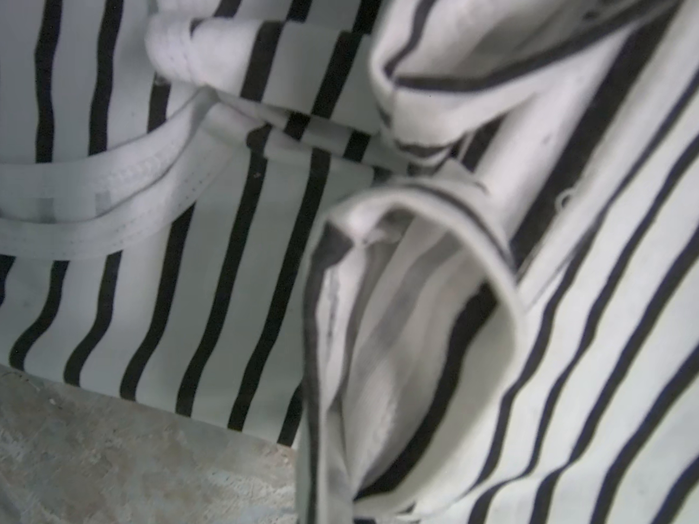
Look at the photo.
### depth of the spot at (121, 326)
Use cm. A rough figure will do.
12 centimetres

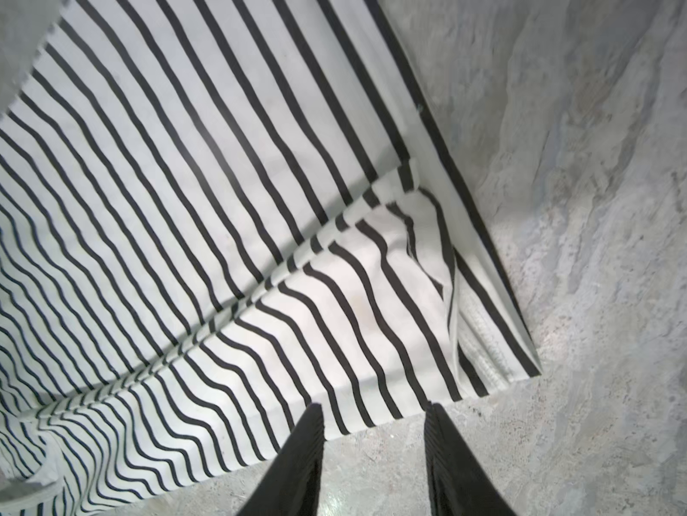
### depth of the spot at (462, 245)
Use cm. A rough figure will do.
14 centimetres

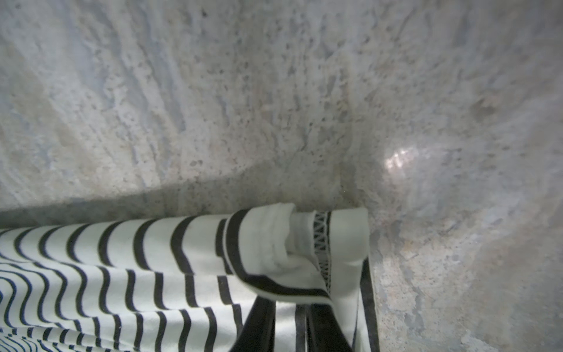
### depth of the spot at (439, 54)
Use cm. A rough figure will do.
5 centimetres

